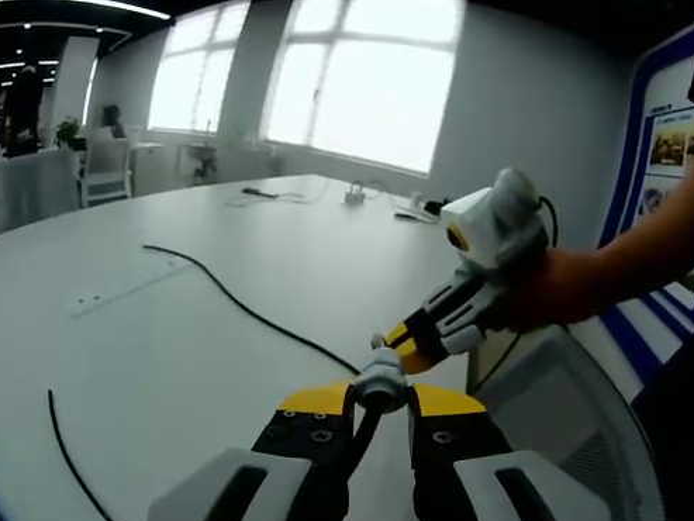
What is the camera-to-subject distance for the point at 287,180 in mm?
1753

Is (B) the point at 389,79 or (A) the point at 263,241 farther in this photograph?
(B) the point at 389,79

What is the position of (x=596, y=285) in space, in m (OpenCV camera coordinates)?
(0.207, 0.023, 0.185)

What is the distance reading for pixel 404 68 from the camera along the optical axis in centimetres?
218.3

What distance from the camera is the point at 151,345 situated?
0.35m

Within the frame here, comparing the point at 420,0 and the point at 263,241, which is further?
the point at 420,0

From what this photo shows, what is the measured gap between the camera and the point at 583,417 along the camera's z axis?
0.635 feet

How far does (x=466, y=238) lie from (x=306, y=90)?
2.98 metres

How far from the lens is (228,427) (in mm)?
274

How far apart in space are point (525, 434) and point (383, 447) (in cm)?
16.6

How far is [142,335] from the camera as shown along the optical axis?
14.15 inches

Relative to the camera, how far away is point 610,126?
1498 millimetres

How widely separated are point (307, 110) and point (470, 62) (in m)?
1.61

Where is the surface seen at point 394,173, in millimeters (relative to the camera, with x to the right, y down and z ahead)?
(400, -739, 2439)

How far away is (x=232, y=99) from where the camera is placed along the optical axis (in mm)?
2923

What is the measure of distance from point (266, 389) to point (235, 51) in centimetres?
380.3

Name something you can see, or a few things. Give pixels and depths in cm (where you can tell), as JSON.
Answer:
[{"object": "blue poster panel", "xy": [670, 149]}, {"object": "grey wall", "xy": [545, 109], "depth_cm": 173.4}]

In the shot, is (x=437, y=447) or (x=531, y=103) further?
(x=531, y=103)
